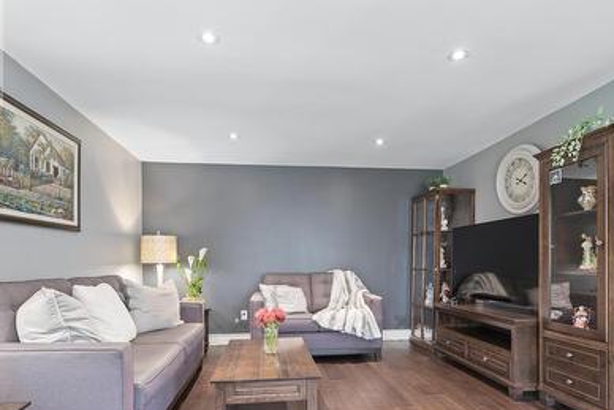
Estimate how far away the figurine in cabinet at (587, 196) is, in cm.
247.9
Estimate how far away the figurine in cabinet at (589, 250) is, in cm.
251.0
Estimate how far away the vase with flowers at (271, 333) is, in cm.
265.8
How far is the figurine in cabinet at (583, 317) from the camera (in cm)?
249.0
